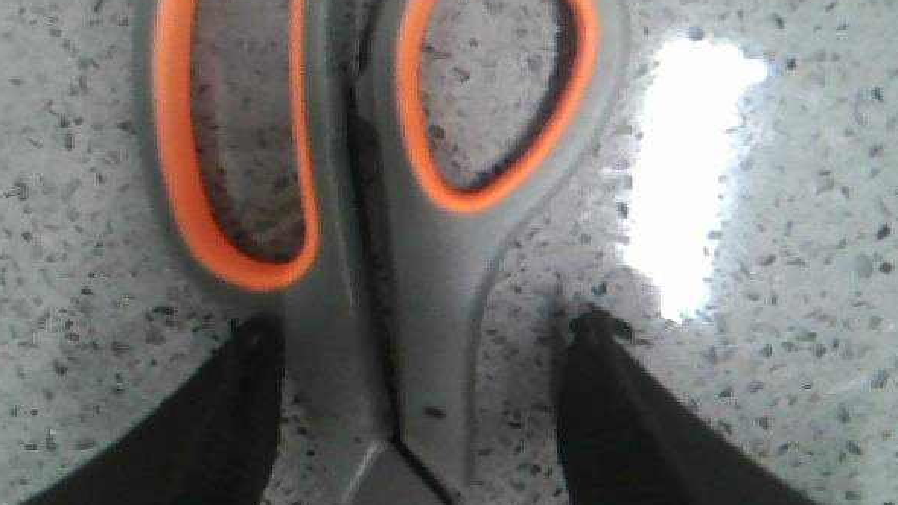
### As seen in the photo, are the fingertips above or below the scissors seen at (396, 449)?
above

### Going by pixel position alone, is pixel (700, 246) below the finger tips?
no

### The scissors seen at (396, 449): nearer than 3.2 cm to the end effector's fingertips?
yes

